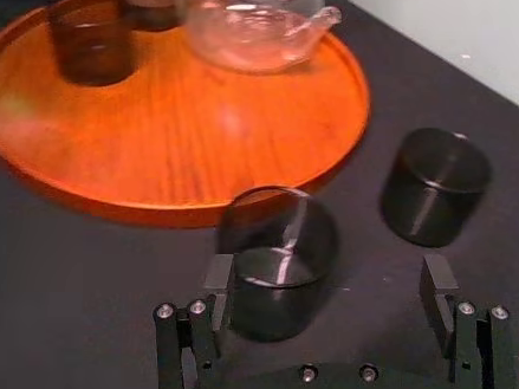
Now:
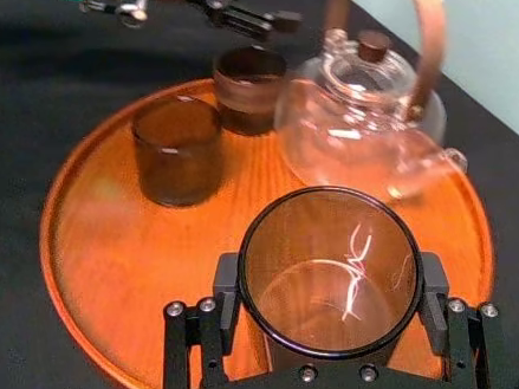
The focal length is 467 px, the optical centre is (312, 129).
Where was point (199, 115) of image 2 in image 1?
[106, 6]
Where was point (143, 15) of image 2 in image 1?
out of view
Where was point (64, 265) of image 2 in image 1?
[0, 133]
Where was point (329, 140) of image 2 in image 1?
[228, 15]
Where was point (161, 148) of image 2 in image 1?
[78, 25]
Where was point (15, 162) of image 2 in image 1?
out of view
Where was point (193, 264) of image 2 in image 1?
[122, 123]
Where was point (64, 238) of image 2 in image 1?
out of view
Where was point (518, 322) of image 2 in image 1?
[390, 136]
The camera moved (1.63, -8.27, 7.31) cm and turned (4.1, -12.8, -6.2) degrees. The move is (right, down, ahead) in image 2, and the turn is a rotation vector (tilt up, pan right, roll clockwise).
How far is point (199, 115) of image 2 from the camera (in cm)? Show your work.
In image 1: (106, 6)
Lens distortion: small
Without the rotation = (106, 6) rotated by (-4.1, 12.8, 6.2) degrees = (235, 34)
Shift in y = 34 - 115 = -81 px
Pixels from centre = 34 - 129 = -95 px
Depth = (focal length × move down - pixels from centre × move ahead) / shift = (467 × (-8.27) - (-95) × 7.31) / (-81) = (-3862.09 - (-694.45)) / (-81) = -3167.64 / (-81) = 39.1 cm
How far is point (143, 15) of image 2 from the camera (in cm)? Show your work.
In image 1: out of view, so can't triangulate
Depth by eye ≈ 37.5 cm
